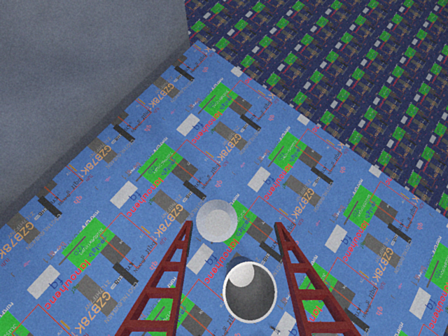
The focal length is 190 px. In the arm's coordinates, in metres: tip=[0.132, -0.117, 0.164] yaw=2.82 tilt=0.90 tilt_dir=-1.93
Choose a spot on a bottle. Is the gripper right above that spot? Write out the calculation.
Bottle: pixel (216, 220)
Where the gripper would land if lowered vertically: (225, 217)
Gap right in the picture ≈ -0.010 m
Gap up in the picture ≈ -0.003 m
Picture right, in the arm's axes = (cos(yaw), sin(yaw)) = (cos(2.82), sin(2.82)) = (-0.949, 0.316)
Picture up, in the arm's axes = (-sin(yaw), cos(yaw)) = (-0.316, -0.949)
Move = gap right * picture right + gap up * picture up = -0.010 * (-0.949, 0.316) + (-0.003) * (-0.316, -0.949) = (0.010, 0.000) m
Goal = tip + move = (0.132, -0.117) + (0.010, 0.000) = (0.142, -0.117) m
Length of the move = sqrt(0.010^2 + 0.000^2) = 0.010 m
Lined up (within 0.02 m)? 0.010 < 0.02, so yes
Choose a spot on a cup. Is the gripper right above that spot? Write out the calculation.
Cup: pixel (248, 290)
Where the gripper would land if lowered vertically: (225, 217)
Gap right in the picture ≈ 0.052 m
Gap up in the picture ≈ -0.126 m
Picture right, in the arm's axes = (cos(yaw), sin(yaw)) = (cos(2.82), sin(2.82)) = (-0.949, 0.316)
Picture up, in the arm's axes = (-sin(yaw), cos(yaw)) = (-0.316, -0.949)
Move = gap right * picture right + gap up * picture up = 0.052 * (-0.949, 0.316) + (-0.126) * (-0.316, -0.949) = (-0.010, 0.136) m
Goal = tip + move = (0.132, -0.117) + (-0.010, 0.136) = (0.122, 0.019) m
Length of the move = sqrt((-0.010)^2 + 0.136^2) = 0.136 m
Lined up (within 0.02 m)? 0.136 >= 0.02, so no
